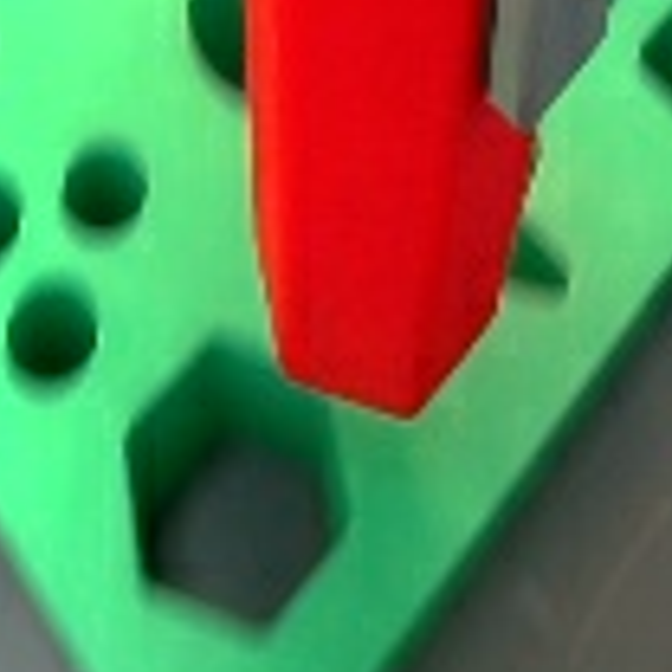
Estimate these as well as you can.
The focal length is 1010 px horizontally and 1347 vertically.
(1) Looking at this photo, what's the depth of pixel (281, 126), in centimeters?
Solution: Somewhere near 14.1 centimeters.
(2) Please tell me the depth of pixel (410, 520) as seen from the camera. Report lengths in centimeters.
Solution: Somewhere near 22.8 centimeters.
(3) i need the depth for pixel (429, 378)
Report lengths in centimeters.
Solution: It's roughly 17.3 centimeters from the lens.
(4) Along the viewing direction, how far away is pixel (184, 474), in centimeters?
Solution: About 27.3 centimeters from the camera.
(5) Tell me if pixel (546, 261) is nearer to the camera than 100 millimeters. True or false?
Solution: False.
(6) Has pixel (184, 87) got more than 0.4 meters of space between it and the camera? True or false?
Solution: False.
